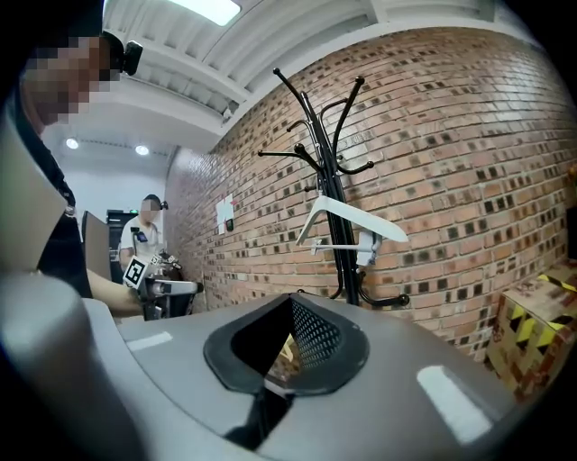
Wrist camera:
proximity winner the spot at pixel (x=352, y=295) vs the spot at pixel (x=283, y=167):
the spot at pixel (x=352, y=295)
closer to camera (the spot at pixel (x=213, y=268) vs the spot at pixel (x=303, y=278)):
the spot at pixel (x=303, y=278)
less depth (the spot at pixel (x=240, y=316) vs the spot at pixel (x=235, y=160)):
the spot at pixel (x=240, y=316)
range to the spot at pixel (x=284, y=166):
75.8 centimetres
